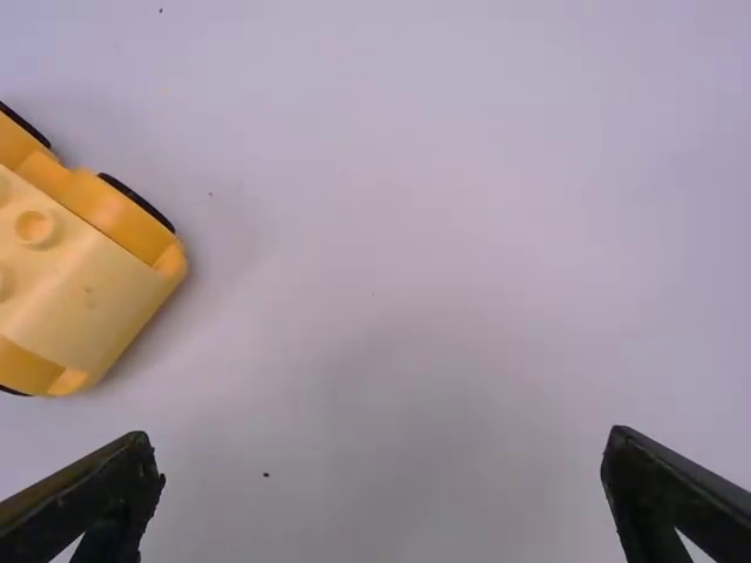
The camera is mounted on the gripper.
With a tolerance of 38 mm, is the gripper pointed at the yellow car seen at [92, 258]? (yes/no) No.
Please estimate how far the yellow car seen at [92, 258] lies ahead of the gripper tips along its pointing axis. [mm] Tell me briefly. About 36 mm along the axis.
